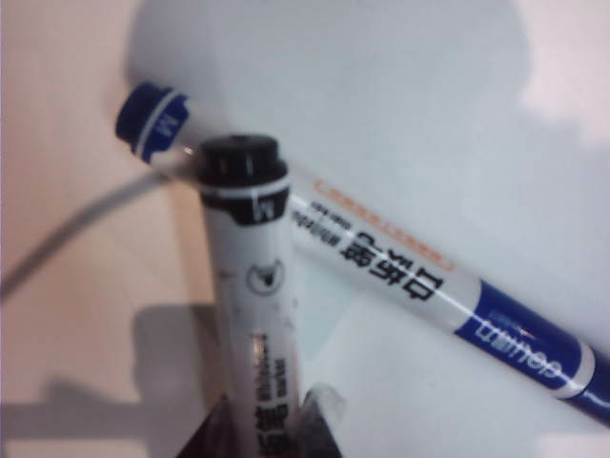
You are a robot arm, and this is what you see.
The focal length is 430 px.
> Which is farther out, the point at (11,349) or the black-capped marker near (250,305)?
Farther: the point at (11,349)
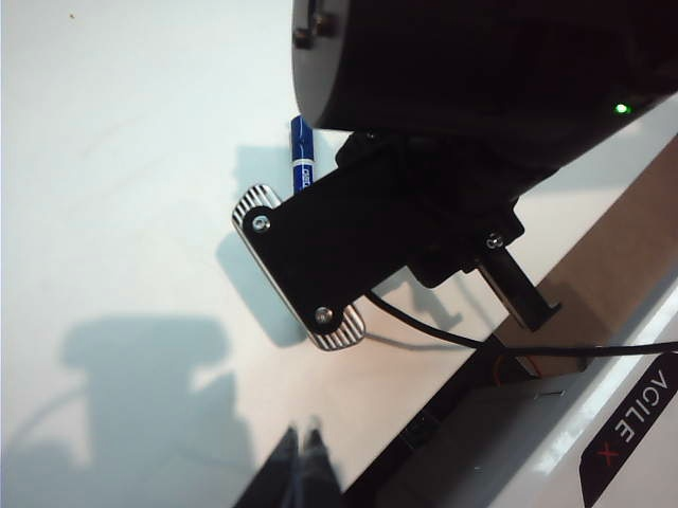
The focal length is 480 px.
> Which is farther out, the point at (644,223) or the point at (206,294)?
Farther: the point at (644,223)
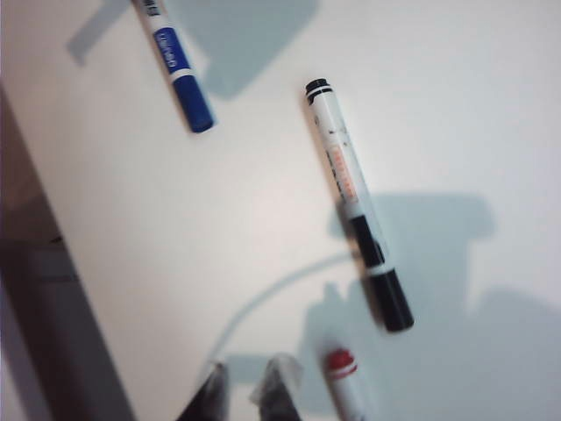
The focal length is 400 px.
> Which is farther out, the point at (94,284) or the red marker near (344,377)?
Farther: the point at (94,284)
